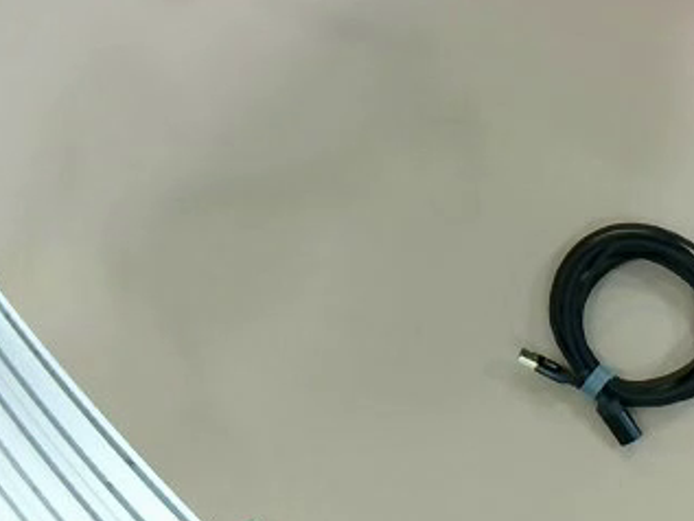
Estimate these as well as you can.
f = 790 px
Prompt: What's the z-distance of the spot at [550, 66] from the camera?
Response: 22.6 inches

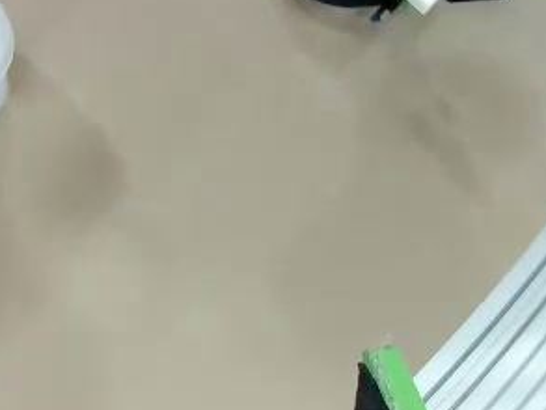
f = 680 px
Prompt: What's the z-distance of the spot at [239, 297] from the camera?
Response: 19.2 inches

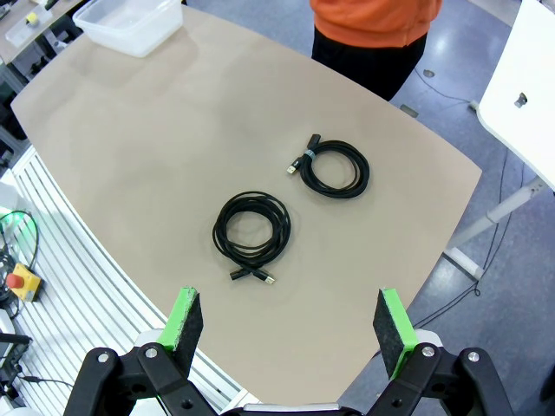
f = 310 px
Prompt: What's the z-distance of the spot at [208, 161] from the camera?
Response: 22.8 inches

